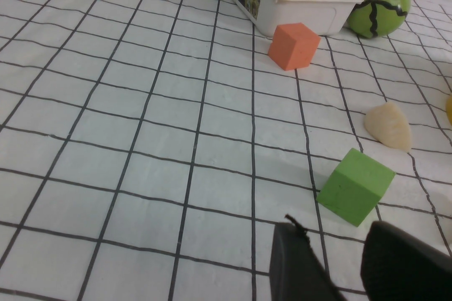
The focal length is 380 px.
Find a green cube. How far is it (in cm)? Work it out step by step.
Location: (358, 183)
Endpoints: (337, 214), (373, 159)
Apparent size = √((373 - 337)² + (214 - 159)²) = 66 px
Actual size ≈ 4.8 cm
Distance = focal length × actual size / apparent size = 380 × 4.8 / 66 = 27.6 cm
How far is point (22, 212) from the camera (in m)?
0.240
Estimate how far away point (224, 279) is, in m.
0.230
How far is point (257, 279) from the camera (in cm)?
23.3
